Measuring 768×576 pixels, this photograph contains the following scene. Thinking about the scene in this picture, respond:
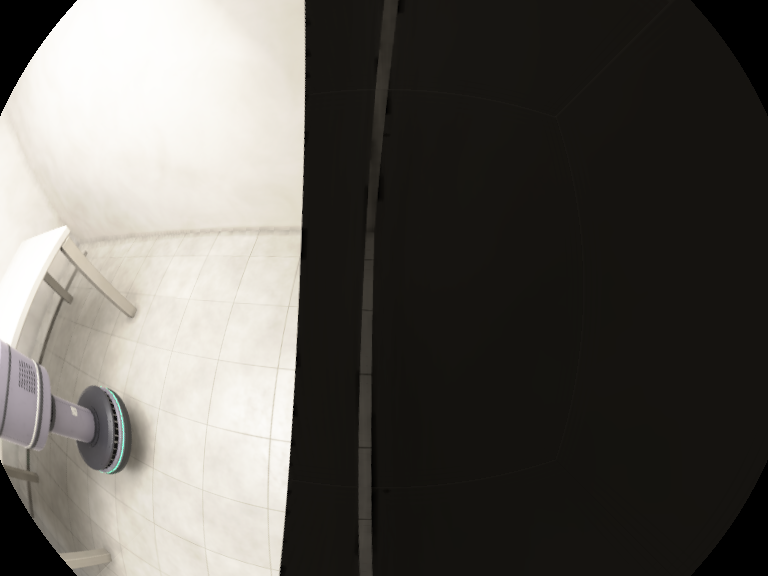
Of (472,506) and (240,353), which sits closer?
(472,506)

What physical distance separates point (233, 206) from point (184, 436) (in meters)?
1.287

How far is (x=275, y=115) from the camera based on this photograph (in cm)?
87.9

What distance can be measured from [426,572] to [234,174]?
1.548 meters

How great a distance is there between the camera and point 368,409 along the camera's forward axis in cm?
97.0

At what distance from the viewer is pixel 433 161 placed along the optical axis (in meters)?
0.167

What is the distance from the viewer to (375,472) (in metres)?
0.594

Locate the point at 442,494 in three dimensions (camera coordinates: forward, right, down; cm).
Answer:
(10.4, 3.2, 11.3)

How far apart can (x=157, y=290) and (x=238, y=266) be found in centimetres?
61.9

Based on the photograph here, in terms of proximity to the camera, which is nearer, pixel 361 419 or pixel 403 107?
pixel 403 107

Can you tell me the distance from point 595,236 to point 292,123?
1236 mm

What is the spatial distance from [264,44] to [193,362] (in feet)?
4.796

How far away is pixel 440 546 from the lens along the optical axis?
0.286ft

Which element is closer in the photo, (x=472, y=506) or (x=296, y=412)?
(x=296, y=412)

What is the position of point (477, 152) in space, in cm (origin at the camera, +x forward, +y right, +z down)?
(9.4, 4.0, -5.8)

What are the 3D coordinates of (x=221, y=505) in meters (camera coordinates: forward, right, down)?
(0.627, -0.687, 0.919)

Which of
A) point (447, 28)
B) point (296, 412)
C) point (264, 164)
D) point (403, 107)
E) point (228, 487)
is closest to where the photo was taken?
point (296, 412)

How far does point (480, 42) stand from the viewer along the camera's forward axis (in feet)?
0.234

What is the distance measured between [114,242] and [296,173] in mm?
2001

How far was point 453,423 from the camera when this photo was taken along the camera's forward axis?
108mm

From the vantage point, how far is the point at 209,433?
803 mm

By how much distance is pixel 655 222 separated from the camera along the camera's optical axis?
0.023 meters

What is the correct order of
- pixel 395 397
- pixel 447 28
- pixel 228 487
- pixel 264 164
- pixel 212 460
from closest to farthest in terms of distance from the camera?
1. pixel 447 28
2. pixel 395 397
3. pixel 228 487
4. pixel 212 460
5. pixel 264 164
